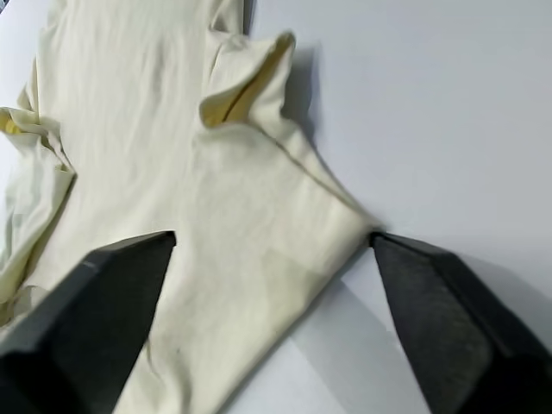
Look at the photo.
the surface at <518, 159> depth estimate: 8 centimetres.
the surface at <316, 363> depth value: 10 centimetres.
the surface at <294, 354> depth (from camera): 11 centimetres.
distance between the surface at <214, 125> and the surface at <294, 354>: 11 centimetres.
